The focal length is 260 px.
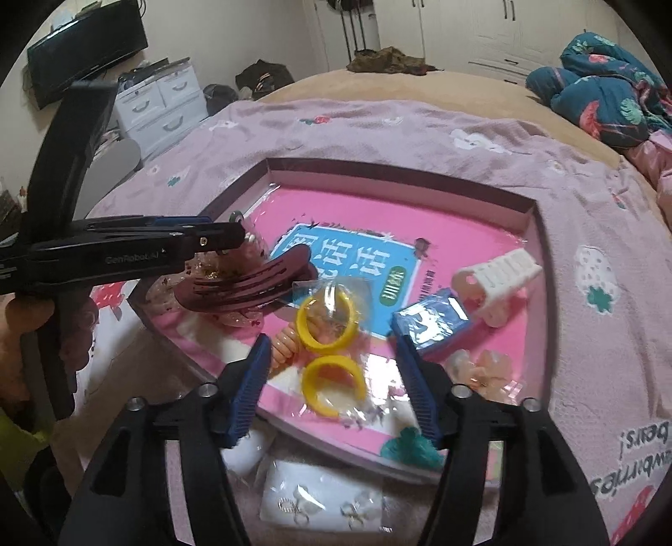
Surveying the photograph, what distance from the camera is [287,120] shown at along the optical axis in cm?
42.6

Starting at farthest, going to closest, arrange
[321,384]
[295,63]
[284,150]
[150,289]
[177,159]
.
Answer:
[295,63] → [177,159] → [284,150] → [150,289] → [321,384]

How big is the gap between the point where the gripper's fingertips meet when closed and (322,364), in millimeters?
15

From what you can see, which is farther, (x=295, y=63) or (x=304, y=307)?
(x=295, y=63)

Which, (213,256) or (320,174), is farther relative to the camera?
(320,174)

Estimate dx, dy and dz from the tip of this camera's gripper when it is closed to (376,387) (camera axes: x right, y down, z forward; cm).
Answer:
(2.4, 3.0, 1.4)

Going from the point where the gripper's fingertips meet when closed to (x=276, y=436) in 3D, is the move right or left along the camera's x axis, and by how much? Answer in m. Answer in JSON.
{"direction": "left", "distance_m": 0.035}

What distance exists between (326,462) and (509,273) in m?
0.155

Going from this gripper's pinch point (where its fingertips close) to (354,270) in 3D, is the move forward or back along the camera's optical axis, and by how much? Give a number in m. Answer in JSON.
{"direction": "forward", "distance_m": 0.071}

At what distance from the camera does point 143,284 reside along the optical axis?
0.185 meters

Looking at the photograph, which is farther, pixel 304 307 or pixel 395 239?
pixel 395 239

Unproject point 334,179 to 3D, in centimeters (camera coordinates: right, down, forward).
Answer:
(0.1, -10.4, 26.7)

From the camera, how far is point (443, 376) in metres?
0.085

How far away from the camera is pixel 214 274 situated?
0.195 meters

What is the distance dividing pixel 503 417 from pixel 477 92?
98.6 centimetres

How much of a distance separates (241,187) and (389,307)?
0.688 ft

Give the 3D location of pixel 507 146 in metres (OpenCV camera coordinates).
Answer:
(0.266, -0.199, 0.293)

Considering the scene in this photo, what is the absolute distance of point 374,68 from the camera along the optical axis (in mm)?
924

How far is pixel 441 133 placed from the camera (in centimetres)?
32.5

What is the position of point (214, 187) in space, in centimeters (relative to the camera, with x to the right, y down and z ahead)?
(-17.0, -12.6, 32.4)

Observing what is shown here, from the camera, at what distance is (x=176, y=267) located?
10.9cm

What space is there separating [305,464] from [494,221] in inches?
9.73

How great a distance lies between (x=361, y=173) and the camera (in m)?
0.249

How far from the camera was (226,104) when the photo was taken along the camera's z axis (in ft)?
4.333

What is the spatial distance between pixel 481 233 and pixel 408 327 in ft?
0.436

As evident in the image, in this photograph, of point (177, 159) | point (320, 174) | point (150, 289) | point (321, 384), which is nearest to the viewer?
point (321, 384)

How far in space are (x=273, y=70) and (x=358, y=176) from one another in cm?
221.4
